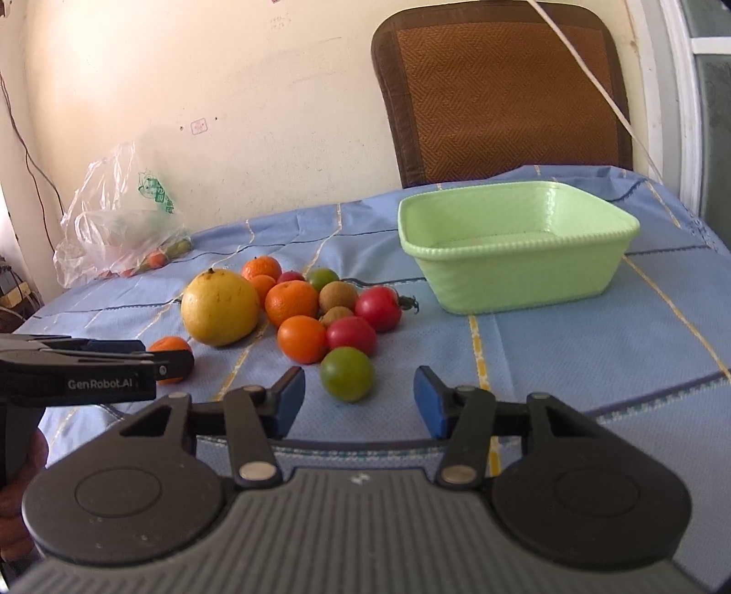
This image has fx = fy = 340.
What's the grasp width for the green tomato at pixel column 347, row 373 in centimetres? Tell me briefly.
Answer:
Best guess: 2.9 cm.
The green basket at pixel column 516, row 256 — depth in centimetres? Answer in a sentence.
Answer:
The green basket at pixel column 516, row 256 sits about 17.9 cm away.
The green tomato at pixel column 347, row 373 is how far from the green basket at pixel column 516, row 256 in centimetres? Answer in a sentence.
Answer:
I get 11.4 cm.
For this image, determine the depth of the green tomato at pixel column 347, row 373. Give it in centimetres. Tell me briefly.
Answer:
Somewhere near 17.0 cm.
